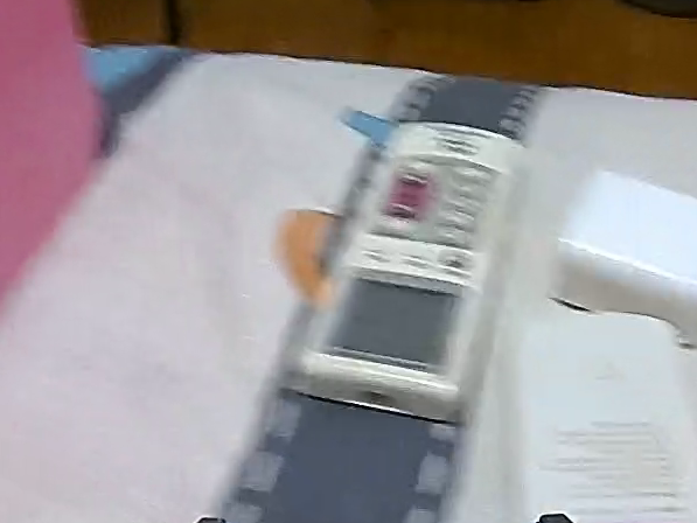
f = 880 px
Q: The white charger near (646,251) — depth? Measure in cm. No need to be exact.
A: Its depth is about 28 cm.
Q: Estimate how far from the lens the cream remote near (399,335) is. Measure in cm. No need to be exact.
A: It's about 27 cm away.
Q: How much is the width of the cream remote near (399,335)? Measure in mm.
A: My estimate is 55 mm.
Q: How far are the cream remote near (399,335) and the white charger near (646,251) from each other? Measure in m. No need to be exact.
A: The distance is about 0.09 m.
